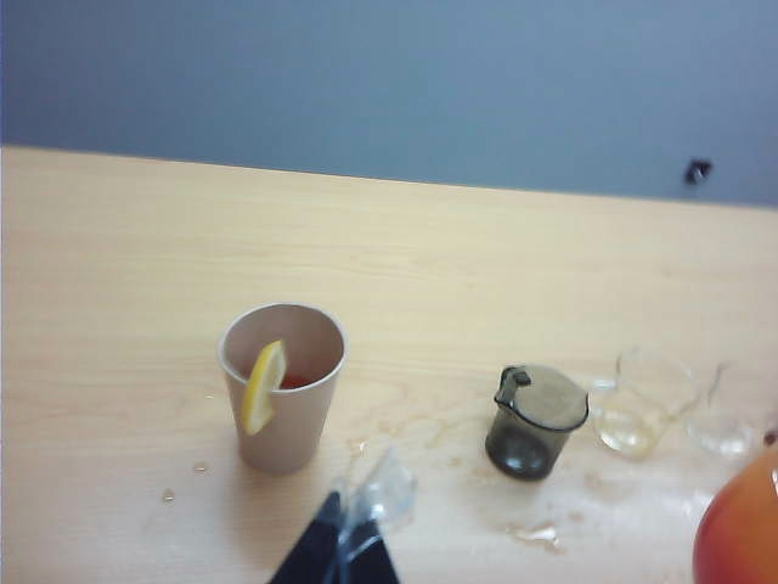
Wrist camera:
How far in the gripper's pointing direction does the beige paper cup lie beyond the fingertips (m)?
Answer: About 0.173 m.
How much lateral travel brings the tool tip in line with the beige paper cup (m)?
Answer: Left by 0.056 m.
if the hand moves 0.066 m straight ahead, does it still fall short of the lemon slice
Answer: Yes.
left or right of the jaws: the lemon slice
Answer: Left.
